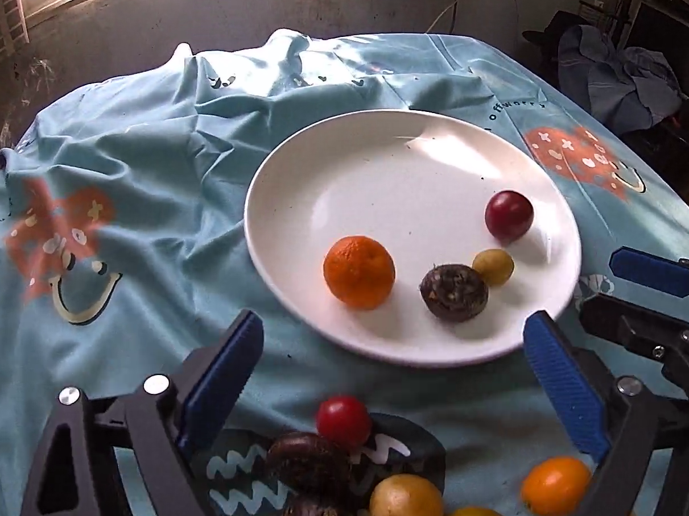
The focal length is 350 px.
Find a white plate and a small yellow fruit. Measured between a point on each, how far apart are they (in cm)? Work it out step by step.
White plate: pixel (406, 180), depth ≈ 31.4 cm
Small yellow fruit: pixel (494, 264), depth ≈ 23.3 cm
Offset across the image ≈ 8.7 cm
Depth offset = 31.4 − 23.3 = 8.1 cm
Distance = √(offset across the image² + depth offset²) = √(8.7² + 8.1²) = 11.9 cm
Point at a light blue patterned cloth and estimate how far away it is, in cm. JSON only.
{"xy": [102, 259], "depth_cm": 21.0}
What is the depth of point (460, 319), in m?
0.21
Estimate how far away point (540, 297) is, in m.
0.23
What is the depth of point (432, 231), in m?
0.28
